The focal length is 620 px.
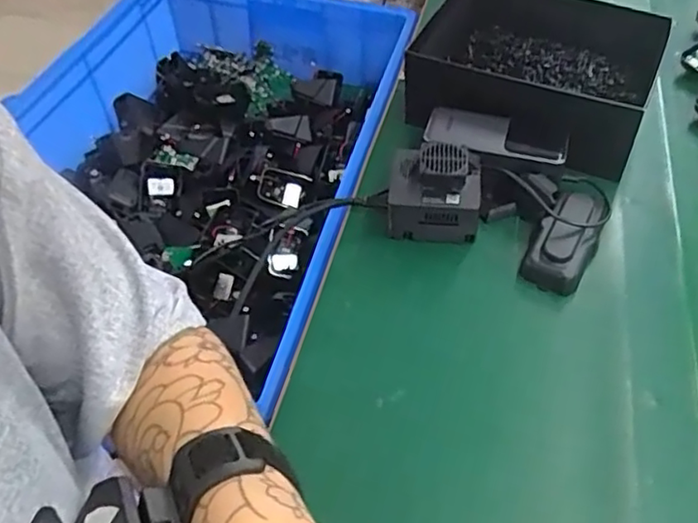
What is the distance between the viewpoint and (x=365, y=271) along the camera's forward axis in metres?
0.532

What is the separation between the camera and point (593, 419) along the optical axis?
42.3 cm

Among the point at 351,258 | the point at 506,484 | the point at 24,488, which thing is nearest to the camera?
the point at 24,488

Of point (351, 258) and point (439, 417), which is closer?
point (439, 417)

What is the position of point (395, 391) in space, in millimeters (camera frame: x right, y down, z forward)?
(36, 95, 454)

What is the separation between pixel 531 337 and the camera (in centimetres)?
47.2

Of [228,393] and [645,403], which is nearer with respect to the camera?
[228,393]

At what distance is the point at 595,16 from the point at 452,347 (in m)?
0.420

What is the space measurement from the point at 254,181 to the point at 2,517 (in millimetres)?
567

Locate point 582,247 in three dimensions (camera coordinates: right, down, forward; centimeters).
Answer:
(19.7, -1.2, 49.8)

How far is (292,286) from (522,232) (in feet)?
0.854

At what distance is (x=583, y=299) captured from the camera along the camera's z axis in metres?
0.490

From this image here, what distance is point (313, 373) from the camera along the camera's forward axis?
46.5 cm

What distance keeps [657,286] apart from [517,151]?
173mm

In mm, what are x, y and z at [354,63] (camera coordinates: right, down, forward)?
(13, -301, 942)

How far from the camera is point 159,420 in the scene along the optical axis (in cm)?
31.7

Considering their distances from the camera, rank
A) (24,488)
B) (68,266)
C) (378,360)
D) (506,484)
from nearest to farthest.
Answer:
(24,488) < (68,266) < (506,484) < (378,360)

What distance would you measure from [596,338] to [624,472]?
0.104m

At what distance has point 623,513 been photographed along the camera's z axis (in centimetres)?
38.4

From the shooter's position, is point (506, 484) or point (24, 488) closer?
point (24, 488)

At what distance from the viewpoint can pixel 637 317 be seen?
1.552 ft

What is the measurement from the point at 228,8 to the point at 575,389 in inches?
30.28

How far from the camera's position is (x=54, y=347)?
0.301 metres
